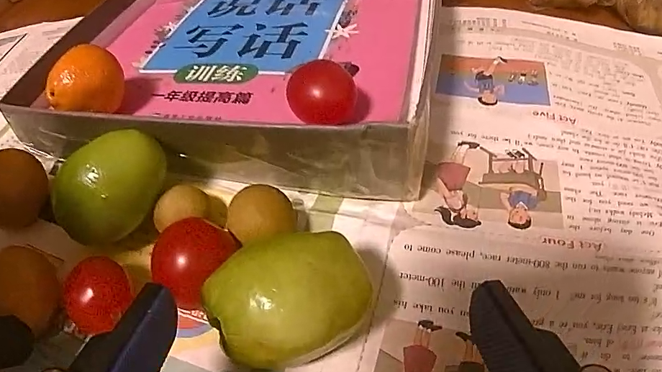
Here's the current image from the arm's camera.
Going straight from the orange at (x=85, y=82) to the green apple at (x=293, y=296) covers 15 centimeters.
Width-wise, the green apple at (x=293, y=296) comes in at 5 centimeters.
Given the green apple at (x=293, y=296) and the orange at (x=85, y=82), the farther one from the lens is the orange.
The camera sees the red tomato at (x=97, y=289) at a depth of 13 centimeters.
